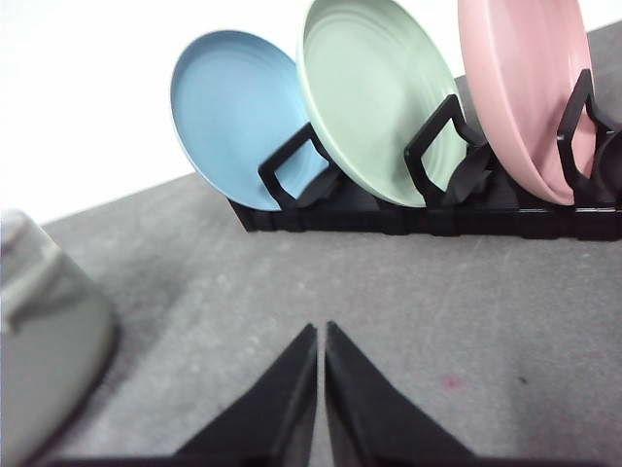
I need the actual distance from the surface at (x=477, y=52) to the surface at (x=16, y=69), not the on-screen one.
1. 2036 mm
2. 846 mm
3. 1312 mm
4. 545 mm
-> 2
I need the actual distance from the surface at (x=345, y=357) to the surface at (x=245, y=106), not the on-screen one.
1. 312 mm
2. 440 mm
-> 2
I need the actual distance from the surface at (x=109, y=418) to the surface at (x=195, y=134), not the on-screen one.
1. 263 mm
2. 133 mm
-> 1
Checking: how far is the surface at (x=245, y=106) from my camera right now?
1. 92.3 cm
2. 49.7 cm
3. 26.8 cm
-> 2
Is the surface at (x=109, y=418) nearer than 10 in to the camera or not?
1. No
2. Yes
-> 1
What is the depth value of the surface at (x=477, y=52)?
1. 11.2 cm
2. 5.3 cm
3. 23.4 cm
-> 3
